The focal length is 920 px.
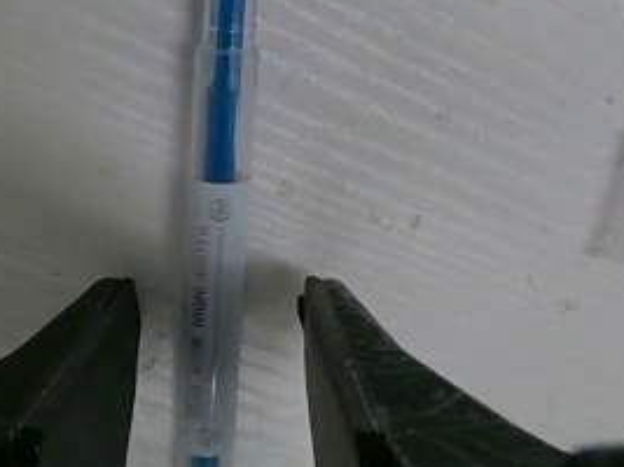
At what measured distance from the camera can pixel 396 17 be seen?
0.143 m

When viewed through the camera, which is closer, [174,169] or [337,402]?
[337,402]

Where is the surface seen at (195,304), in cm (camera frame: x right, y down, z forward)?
(-1.9, 1.2, 15.1)

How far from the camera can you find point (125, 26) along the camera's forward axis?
0.135 meters

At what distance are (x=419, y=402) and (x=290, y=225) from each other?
0.064 metres

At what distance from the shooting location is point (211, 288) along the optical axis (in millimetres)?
151

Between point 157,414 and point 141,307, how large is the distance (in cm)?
2.1

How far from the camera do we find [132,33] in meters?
0.135

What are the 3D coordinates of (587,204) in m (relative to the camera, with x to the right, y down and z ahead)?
(0.048, -0.005, 0.162)

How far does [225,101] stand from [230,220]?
0.020 metres

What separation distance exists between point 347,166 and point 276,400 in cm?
4.4

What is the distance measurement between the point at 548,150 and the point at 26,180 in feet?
0.282

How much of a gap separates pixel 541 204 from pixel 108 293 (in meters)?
0.076

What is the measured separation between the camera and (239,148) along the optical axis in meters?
0.144

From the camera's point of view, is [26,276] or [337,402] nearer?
[337,402]

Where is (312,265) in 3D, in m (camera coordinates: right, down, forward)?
(0.000, 0.005, 0.155)

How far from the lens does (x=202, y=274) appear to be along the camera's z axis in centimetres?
15.0

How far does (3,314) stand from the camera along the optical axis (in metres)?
0.146

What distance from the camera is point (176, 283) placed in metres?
0.151

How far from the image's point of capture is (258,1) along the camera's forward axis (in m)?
0.137

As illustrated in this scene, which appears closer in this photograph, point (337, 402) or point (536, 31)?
point (337, 402)
